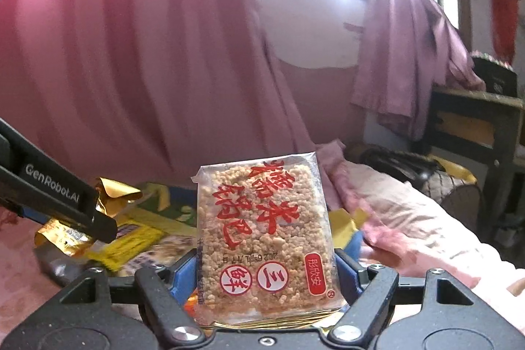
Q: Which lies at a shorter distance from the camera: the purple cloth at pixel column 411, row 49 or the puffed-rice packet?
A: The puffed-rice packet
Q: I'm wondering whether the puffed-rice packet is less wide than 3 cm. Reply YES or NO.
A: NO
